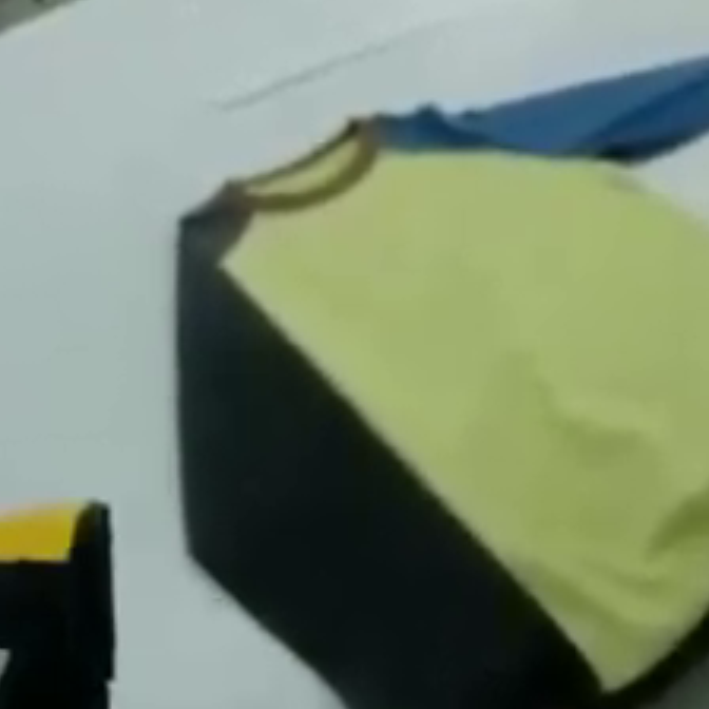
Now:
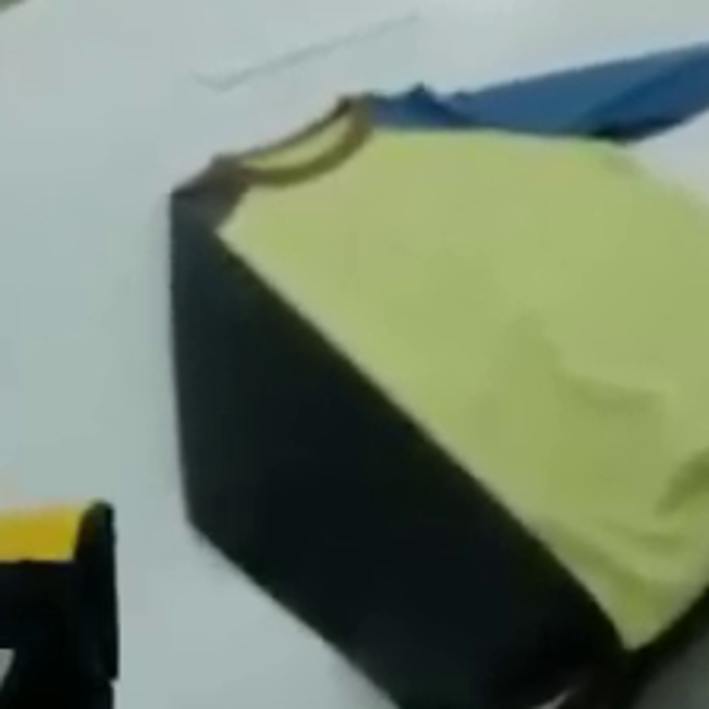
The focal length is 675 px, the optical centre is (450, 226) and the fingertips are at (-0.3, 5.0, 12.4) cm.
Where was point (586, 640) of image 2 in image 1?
[564, 681]
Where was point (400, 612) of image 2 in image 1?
[381, 647]
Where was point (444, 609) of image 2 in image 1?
[425, 647]
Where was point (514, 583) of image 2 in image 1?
[494, 623]
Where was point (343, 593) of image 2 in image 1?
[329, 627]
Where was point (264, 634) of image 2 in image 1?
[254, 660]
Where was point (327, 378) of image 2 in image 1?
[320, 414]
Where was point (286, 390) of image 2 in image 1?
[281, 427]
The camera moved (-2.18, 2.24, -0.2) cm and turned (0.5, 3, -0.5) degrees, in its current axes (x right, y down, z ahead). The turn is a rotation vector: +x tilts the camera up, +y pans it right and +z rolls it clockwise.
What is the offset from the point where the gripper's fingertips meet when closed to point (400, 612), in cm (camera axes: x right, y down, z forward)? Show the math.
Match in image 1: (381, 647)
Lens distortion: too large to triangulate
Estimated depth ≈ 23.6 cm
Right of the camera ≈ -2.0 cm
Down from the camera ≈ 15.4 cm
From the fingertips = (right, down, depth) - fingertips = (-2.0, 15.4, 23.6) - (-0.3, 5.0, 12.4) = (-1.7, 10.4, 11.2) cm
Between the fingers? no
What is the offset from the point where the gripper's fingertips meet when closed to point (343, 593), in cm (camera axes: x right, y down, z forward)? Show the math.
Match in image 1: (329, 627)
Lens distortion: too large to triangulate
Estimated depth ≈ 24.8 cm
Right of the camera ≈ -4.4 cm
Down from the camera ≈ 15.3 cm
From the fingertips = (right, down, depth) - fingertips = (-4.4, 15.3, 24.8) - (-0.3, 5.0, 12.4) = (-4.1, 10.3, 12.4) cm
Between the fingers? no
